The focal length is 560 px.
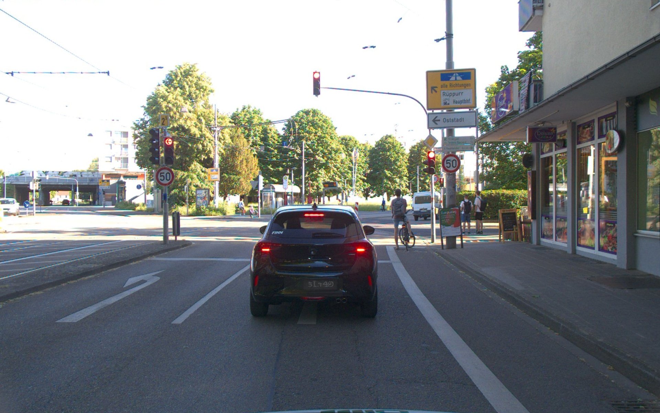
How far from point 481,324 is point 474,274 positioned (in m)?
4.45

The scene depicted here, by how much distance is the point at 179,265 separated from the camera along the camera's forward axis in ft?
41.6

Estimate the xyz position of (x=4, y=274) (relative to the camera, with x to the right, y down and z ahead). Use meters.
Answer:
(-6.75, 1.38, 11.31)

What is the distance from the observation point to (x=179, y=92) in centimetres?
5703

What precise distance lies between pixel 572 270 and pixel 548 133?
14.7 ft

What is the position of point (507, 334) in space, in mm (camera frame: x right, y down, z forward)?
(2024, 1473, 6533)

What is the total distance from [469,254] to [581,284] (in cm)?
570

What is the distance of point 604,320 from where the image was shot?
21.5ft

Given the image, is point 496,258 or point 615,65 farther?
point 496,258

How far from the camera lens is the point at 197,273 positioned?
11563 millimetres

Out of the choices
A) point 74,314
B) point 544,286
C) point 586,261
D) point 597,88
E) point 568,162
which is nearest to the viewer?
point 74,314

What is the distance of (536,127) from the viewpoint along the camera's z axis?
13.9 metres

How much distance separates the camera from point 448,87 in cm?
1750

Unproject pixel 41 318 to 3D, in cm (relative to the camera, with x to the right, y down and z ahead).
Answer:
(-376, 140, 708)

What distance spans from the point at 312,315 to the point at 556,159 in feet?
35.0

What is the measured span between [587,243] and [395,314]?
7546 millimetres

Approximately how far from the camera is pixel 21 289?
28.3ft

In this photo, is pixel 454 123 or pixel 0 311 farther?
pixel 454 123

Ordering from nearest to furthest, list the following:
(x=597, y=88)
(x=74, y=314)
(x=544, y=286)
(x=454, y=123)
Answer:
(x=74, y=314) → (x=544, y=286) → (x=597, y=88) → (x=454, y=123)

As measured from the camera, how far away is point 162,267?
1242 cm

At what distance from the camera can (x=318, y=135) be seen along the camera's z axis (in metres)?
75.6

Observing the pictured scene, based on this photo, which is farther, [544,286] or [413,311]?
[544,286]

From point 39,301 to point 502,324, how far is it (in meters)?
6.66
